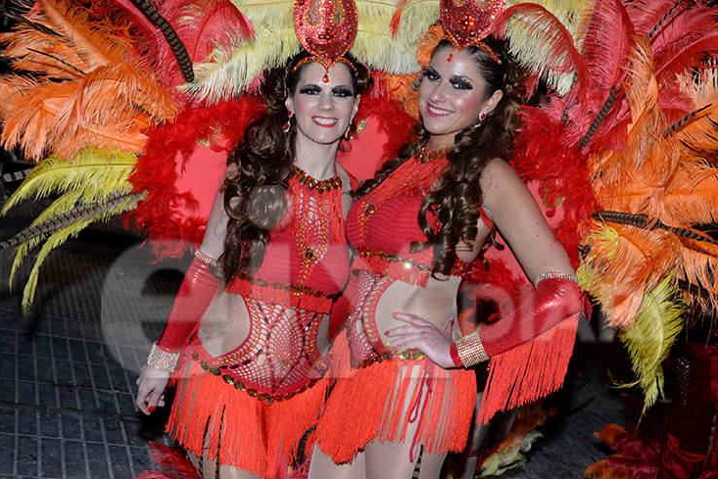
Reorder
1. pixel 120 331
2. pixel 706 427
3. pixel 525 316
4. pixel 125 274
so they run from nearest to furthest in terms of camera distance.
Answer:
pixel 525 316, pixel 706 427, pixel 120 331, pixel 125 274

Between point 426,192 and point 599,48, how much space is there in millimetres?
721

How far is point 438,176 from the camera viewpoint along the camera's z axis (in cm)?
245

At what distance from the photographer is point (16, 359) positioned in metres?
4.51

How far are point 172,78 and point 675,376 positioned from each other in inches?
109

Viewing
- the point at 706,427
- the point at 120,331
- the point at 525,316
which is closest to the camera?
the point at 525,316

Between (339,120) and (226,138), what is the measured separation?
1.44 ft

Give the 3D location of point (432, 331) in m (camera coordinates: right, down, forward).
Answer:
(0.23, 0.29, 2.31)

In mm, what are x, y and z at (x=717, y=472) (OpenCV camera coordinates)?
(1722, 1119, 3566)

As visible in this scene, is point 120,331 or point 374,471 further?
point 120,331

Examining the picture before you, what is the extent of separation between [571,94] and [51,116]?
1720mm

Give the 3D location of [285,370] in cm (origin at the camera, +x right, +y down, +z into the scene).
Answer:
(-24, 44, 248)

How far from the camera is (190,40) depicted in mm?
2392

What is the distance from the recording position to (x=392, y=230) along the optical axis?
2378 mm

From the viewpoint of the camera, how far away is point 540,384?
7.86 feet

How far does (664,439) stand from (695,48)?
210cm

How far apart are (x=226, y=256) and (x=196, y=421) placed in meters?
0.55

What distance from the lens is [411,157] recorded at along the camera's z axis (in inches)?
105

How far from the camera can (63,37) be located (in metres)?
2.49

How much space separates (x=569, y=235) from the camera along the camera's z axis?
7.94 feet

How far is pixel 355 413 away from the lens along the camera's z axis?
7.96 feet

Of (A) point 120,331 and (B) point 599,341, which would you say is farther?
(B) point 599,341

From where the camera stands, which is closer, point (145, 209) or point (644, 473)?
point (145, 209)
